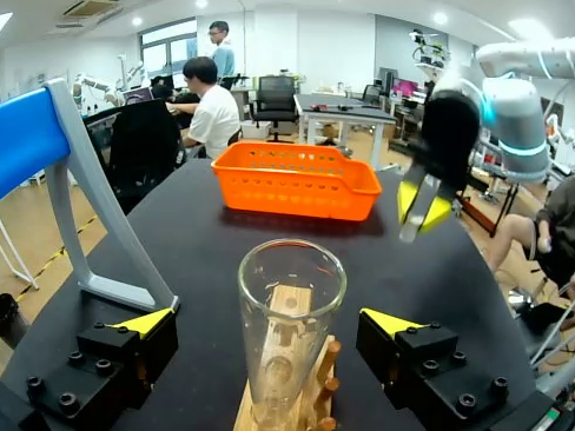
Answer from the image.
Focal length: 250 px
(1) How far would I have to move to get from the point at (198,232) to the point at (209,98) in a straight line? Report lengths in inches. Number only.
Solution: 44.9
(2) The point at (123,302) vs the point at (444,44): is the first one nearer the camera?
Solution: yes
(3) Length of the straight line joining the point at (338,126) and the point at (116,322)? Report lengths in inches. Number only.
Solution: 158.8
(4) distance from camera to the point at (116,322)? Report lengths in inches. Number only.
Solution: 9.0
